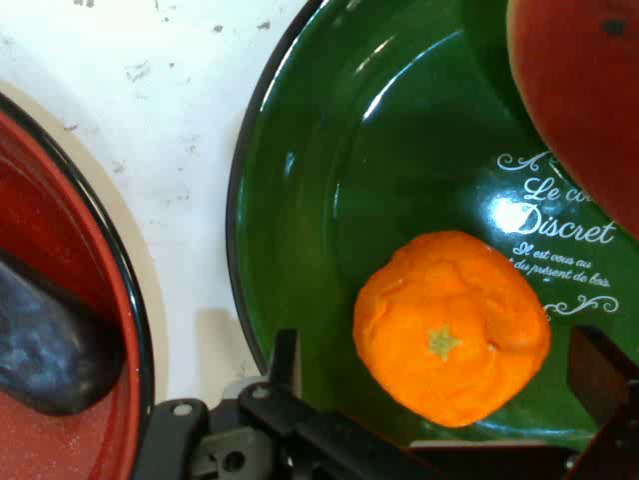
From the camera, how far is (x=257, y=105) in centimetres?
20.4

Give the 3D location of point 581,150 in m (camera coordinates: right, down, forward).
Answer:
(0.088, -0.030, 0.205)

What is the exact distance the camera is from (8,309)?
0.21 metres

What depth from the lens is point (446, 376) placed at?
189 millimetres

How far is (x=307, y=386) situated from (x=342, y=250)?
0.174 feet

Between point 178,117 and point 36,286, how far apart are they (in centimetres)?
8.1

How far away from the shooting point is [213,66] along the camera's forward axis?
0.23 meters

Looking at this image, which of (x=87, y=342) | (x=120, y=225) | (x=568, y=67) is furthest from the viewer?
(x=120, y=225)

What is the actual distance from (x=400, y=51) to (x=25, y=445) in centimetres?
22.0

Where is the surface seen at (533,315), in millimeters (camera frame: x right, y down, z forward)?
(67, 24, 190)

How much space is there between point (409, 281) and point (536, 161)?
0.07 m

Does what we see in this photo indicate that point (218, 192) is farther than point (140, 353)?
Yes

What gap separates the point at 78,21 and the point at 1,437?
0.17 m

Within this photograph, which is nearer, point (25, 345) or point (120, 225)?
point (25, 345)

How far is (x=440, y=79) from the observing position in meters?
0.22

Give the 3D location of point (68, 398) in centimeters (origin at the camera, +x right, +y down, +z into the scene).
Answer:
(-8.9, 5.6, 21.6)

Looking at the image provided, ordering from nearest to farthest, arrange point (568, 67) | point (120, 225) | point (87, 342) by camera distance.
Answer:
point (568, 67), point (87, 342), point (120, 225)

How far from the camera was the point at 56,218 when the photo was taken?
9.33 inches

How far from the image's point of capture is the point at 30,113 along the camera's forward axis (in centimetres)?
24.3

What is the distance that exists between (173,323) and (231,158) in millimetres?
71

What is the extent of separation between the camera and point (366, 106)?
22.5 centimetres

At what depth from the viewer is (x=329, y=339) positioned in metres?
0.23

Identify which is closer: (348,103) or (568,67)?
(568,67)
